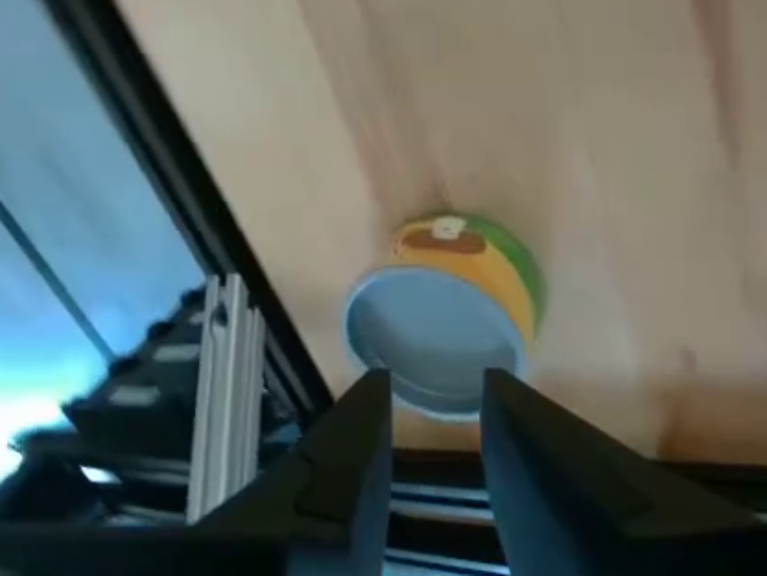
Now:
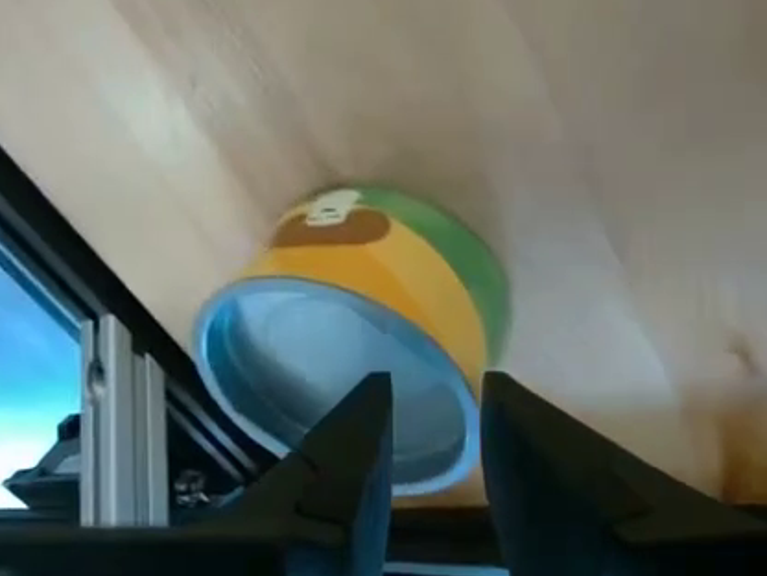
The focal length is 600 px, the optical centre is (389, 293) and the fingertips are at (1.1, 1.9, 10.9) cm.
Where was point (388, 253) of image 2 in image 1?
[484, 263]
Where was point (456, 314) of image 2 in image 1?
[521, 306]
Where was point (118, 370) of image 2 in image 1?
[238, 317]
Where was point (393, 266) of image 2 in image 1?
[487, 271]
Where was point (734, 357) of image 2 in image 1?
[681, 357]
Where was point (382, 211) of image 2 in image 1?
[481, 235]
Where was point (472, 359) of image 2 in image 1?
[527, 333]
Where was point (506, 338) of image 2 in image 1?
[542, 324]
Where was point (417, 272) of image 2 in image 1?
[501, 277]
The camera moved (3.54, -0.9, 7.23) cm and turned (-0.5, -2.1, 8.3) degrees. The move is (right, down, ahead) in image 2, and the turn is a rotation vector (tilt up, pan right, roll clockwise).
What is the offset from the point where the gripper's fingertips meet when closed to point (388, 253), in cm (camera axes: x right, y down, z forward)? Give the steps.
In image 1: (484, 263)
Lens distortion: small
With the camera's turn undone = (484, 263) rotated by (0.5, 2.1, -8.3) degrees = (501, 242)
Shift in x = 501 − 388 = 113 px
Pixels from centre = 501 − 389 = 112 px
Depth = (focal length × move right − pixels from centre × move ahead) / shift = (600 × 3.54 − 112 × 7.23) / 113 = (2124 − 809.76) / 113 = 1314.24 / 113 = 11.6 cm
Right of the camera = (x − centre x) × depth / focal length = (388 − 389) × 11.6 / 600 = 0.0 cm
Down from the camera = (y − centre y) × depth / focal length = (253 − 293) × 11.6 / 600 = -0.8 cm
From the fingertips = (right, down, depth) − fingertips = (0.0, -0.8, 11.6) − (1.1, 1.9, 10.9) = (-1.1, -2.7, 0.7) cm
Is that point where the fingertips would close? no
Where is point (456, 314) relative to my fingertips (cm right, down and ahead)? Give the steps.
In image 1: (521, 306)
Lens distortion: small
With the camera's turn undone = (521, 306) rotated by (0.5, 2.1, -8.3) degrees = (544, 280)
Shift in x = 544 − 456 = 88 px
Pixels from centre = 544 − 389 = 155 px
Depth = (focal length × move right − pixels from centre × move ahead) / shift = (600 × 3.54 − 155 × 7.23) / 88 = (2124 − 1120.65) / 88 = 1003.35 / 88 = 11.4 cm
Right of the camera = (x − centre x) × depth / focal length = (456 − 389) × 11.4 / 600 = 1.3 cm
Down from the camera = (y − centre y) × depth / focal length = (314 − 293) × 11.4 / 600 = 0.4 cm
From the fingertips = (right, down, depth) − fingertips = (1.3, 0.4, 11.4) − (1.1, 1.9, 10.9) = (0.2, -1.5, 0.5) cm
Is that point where the fingertips would close? maybe
